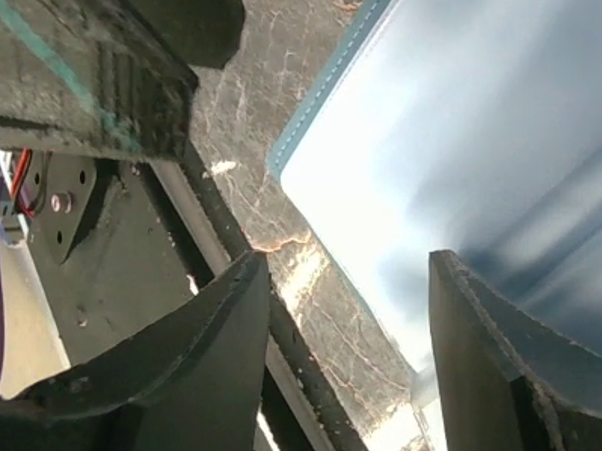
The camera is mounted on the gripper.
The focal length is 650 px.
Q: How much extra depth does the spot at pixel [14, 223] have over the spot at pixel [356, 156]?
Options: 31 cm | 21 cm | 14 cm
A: 21 cm
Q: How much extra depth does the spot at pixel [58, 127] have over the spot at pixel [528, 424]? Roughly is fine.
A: 2 cm.
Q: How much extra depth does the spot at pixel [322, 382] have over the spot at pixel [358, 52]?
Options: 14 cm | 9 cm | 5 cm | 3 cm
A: 3 cm
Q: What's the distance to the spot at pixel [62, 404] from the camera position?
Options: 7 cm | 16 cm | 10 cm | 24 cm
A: 7 cm
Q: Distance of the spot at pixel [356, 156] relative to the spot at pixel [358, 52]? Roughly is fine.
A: 3 cm.
